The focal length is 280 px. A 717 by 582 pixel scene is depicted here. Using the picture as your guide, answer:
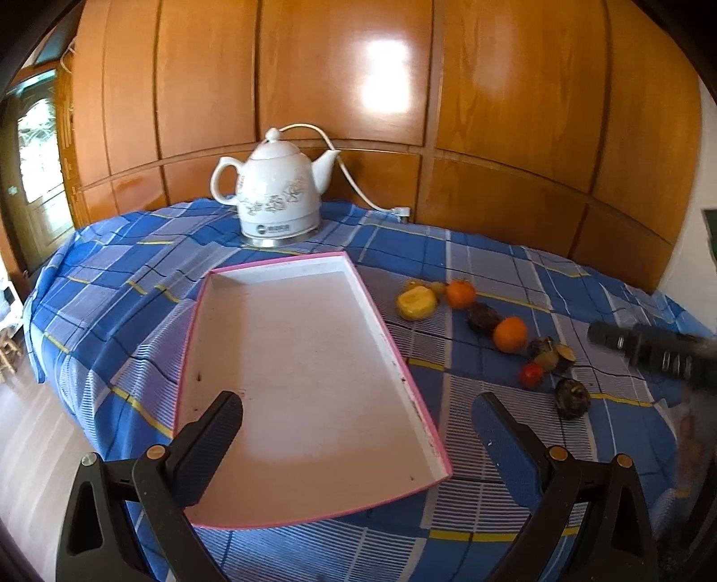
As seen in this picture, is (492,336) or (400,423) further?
(492,336)

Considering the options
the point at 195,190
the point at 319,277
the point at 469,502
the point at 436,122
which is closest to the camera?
the point at 469,502

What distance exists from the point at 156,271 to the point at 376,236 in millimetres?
387

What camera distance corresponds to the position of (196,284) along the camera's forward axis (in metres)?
0.345

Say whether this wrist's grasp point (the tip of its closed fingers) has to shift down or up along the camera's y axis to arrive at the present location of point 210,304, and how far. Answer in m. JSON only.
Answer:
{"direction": "up", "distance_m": 0.045}

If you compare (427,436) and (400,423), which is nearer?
(427,436)

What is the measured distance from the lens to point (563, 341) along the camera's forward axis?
0.969 feet

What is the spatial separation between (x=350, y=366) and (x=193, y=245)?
0.382m

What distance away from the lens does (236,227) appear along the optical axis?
496 mm

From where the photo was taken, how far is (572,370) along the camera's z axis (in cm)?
25.6

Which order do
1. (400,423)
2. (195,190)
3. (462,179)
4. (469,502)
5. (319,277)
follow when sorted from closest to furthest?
(469,502) < (400,423) < (319,277) < (462,179) < (195,190)

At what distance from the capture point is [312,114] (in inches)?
18.28

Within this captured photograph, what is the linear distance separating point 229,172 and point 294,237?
13.97 inches

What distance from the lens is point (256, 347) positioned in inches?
10.35

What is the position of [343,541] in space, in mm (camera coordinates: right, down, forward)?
(-9, 155, 138)

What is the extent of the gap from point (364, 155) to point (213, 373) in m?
0.492

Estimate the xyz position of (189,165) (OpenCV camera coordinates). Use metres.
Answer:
(-0.473, -0.414, 0.591)

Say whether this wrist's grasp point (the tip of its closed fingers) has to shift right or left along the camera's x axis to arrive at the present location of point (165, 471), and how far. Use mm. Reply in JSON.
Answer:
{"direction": "left", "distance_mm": 55}

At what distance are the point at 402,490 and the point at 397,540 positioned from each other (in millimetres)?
39

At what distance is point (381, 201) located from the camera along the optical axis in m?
0.560

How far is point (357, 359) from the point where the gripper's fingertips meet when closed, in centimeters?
12.8

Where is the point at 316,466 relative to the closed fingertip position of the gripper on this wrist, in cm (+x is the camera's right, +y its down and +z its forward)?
(-2.9, 7.7, 4.6)

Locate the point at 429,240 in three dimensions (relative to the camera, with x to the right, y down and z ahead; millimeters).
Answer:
(134, -133, 482)

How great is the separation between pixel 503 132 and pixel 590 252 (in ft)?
1.167

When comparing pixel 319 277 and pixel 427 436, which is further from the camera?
pixel 319 277

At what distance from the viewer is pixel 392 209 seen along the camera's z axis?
518mm

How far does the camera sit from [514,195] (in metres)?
0.468
